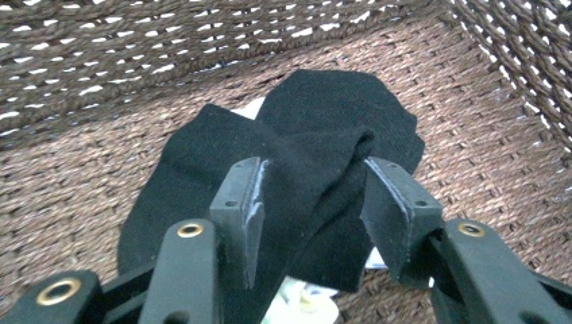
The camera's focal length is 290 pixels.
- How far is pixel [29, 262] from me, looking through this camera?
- About 16.4 cm
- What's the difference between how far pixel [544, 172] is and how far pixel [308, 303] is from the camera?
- About 5.0 cm
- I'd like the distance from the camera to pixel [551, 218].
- About 18.9 cm
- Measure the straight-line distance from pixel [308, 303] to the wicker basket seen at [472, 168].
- About 14.3 cm
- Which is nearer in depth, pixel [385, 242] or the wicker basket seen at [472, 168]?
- Pixel [385, 242]
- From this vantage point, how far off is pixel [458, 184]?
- About 19.4 cm
